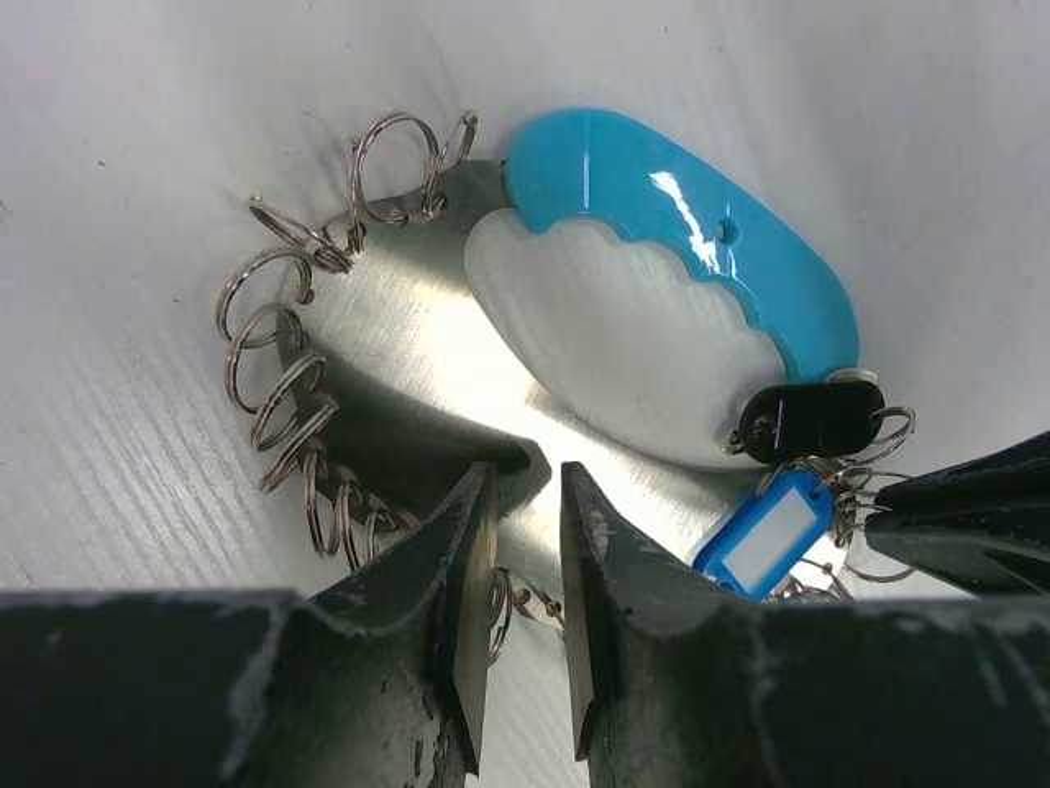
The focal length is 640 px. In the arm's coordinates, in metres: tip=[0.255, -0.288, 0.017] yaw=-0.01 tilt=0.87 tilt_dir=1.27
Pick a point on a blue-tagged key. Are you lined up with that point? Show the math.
Blue-tagged key: pixel (778, 524)
Where the gripper would land if lowered vertically: (515, 470)
Offset right in the image ~ 0.075 m
Offset up in the image ~ -0.019 m
Image right, in the arm's axes = (cos(yaw), sin(yaw)) = (cos(-0.01), sin(-0.01)) = (1.000, -0.010)
Image up, in the arm's axes = (-sin(yaw), cos(yaw)) = (0.010, 1.000)
Move = offset right * image right + offset up * image up = 0.075 * (1.000, -0.010) + (-0.019) * (0.010, 1.000) = (0.075, -0.020) m
Goal = tip + move = (0.255, -0.288) + (0.075, -0.020) = (0.330, -0.308) m
Distance to move = sqrt(0.075**2 + (-0.020)**2) = 0.078 m
Lined up (within 0.02 m)? 0.078 >= 0.02, so no
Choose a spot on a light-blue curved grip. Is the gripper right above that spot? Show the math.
Light-blue curved grip: pixel (581, 163)
Where the gripper would land if lowered vertically: (515, 470)
Offset right in the image ~ 0.014 m
Offset up in the image ~ 0.073 m
Image right, in the arm's axes = (cos(yaw), sin(yaw)) = (cos(-0.01), sin(-0.01)) = (1.000, -0.010)
Image up, in the arm's axes = (-sin(yaw), cos(yaw)) = (0.010, 1.000)
Move = offset right * image right + offset up * image up = 0.014 * (1.000, -0.010) + 0.073 * (0.010, 1.000) = (0.015, 0.073) m
Goal = tip + move = (0.255, -0.288) + (0.015, 0.073) = (0.270, -0.215) m
Distance to move = sqrt(0.015**2 + 0.073**2) = 0.075 m
Lined up (within 0.02 m)? 0.075 >= 0.02, so no
